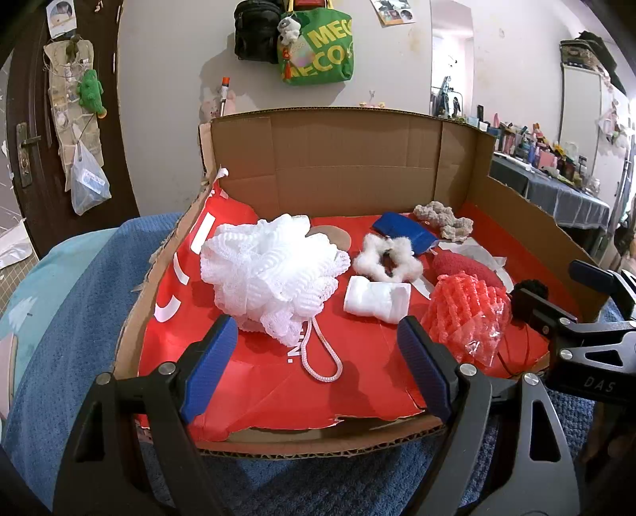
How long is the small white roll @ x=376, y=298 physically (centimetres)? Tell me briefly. Somewhere around 4.6 centimeters.
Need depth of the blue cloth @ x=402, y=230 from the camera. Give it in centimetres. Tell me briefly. 26.1 centimeters or so.
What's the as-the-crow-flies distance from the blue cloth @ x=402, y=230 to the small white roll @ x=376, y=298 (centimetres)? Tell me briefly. Around 12.1 centimeters, point to point.
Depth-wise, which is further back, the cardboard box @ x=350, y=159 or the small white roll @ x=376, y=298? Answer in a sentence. That would be the cardboard box.
